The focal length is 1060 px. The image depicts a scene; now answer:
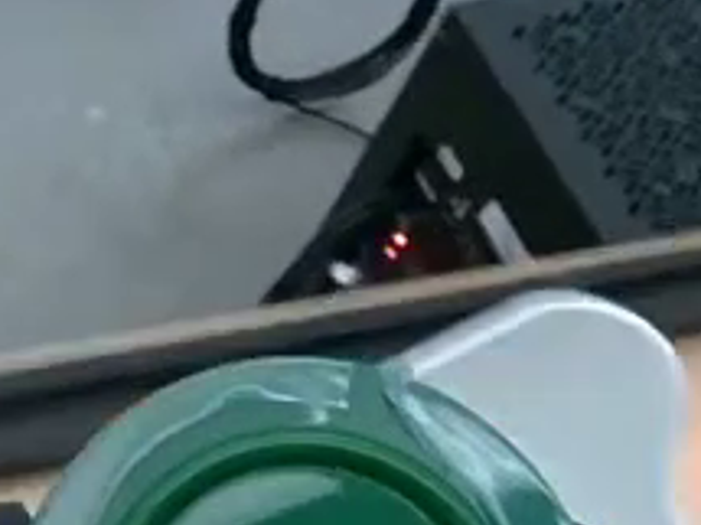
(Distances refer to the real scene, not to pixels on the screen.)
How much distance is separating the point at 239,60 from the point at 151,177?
7.01 inches

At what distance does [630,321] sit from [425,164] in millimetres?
646

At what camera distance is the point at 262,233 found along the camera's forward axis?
1.342 m

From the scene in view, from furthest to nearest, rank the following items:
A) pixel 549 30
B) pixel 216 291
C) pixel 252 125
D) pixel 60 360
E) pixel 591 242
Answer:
pixel 252 125 → pixel 216 291 → pixel 549 30 → pixel 591 242 → pixel 60 360

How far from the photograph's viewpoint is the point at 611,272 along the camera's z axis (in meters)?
0.291

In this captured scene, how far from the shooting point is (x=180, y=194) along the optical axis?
1.327 meters

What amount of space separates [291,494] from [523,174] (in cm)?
70.0

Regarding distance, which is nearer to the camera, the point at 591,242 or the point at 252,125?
the point at 591,242

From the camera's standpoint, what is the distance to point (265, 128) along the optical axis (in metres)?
1.432

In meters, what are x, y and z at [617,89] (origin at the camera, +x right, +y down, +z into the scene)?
(0.179, -0.117, 0.795)

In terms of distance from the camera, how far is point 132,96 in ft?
4.530

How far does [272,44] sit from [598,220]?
2.680 ft

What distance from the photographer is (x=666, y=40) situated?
843 mm

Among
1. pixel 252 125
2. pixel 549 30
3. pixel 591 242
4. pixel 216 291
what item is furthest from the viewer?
pixel 252 125

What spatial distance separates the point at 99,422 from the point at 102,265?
1.039 m

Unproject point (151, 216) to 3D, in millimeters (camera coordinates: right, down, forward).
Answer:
(-247, -56, 1292)

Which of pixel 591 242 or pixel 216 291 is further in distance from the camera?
pixel 216 291

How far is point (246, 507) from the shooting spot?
75mm

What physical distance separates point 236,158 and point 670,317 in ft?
3.703

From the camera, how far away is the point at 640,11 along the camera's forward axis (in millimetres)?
851

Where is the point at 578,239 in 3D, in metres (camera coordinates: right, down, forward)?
(0.144, -0.013, 0.734)

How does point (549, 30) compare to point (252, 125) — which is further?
point (252, 125)

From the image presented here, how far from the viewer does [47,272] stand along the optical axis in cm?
119.9
